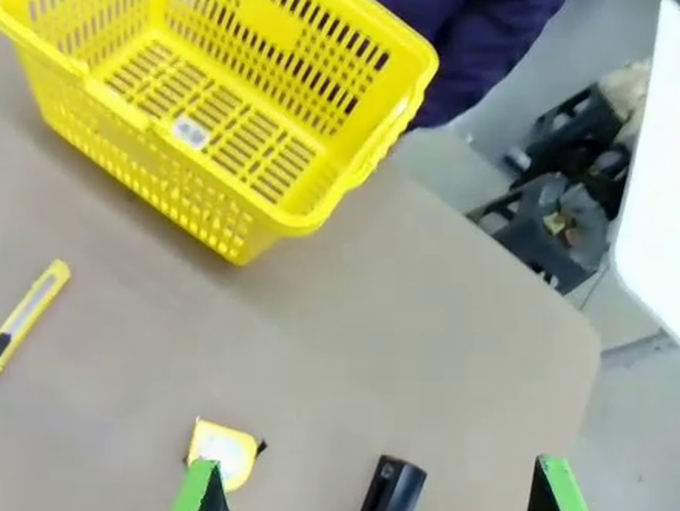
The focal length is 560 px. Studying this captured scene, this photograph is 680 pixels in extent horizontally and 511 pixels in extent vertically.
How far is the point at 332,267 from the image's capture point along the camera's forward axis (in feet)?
1.982

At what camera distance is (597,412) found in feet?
6.107

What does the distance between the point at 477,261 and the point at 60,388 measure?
49.3cm

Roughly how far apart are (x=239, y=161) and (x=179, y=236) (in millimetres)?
111

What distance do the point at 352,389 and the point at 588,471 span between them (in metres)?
1.606

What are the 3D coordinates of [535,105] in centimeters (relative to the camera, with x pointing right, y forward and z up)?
(86.0, 232.9, 67.6)

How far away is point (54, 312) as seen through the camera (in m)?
0.480

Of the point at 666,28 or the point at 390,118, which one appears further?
the point at 666,28

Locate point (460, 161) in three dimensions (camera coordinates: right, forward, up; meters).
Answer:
(0.438, 2.008, 0.349)

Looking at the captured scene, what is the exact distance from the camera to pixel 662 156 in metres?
0.995

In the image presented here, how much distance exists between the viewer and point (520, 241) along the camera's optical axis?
1.508 meters

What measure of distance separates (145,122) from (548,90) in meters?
2.405

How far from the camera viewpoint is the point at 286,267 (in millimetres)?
584

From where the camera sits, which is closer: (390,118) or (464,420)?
(390,118)

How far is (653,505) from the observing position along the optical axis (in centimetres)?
181.6

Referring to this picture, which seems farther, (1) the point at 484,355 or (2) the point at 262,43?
(1) the point at 484,355

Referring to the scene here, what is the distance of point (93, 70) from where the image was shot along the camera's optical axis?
570 millimetres

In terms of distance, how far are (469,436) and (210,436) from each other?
0.287 m

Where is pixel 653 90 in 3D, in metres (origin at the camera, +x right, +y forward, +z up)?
(0.700, 1.094, 0.387)

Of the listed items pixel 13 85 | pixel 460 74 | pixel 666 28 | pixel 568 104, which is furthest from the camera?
pixel 568 104

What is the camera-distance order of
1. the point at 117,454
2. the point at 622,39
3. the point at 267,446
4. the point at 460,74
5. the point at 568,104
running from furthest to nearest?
the point at 622,39
the point at 568,104
the point at 460,74
the point at 267,446
the point at 117,454

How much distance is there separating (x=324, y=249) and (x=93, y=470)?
0.329 m

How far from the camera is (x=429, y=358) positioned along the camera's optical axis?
0.605 metres
